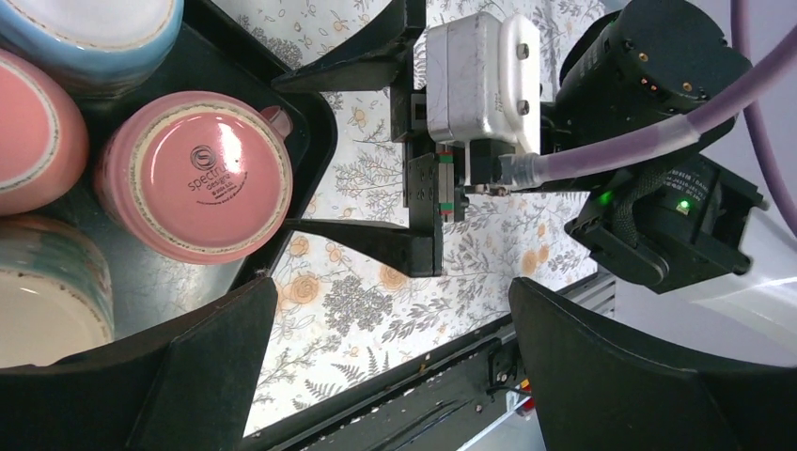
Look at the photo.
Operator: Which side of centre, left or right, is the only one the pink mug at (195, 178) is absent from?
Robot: right
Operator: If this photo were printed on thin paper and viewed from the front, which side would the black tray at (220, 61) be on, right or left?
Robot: left
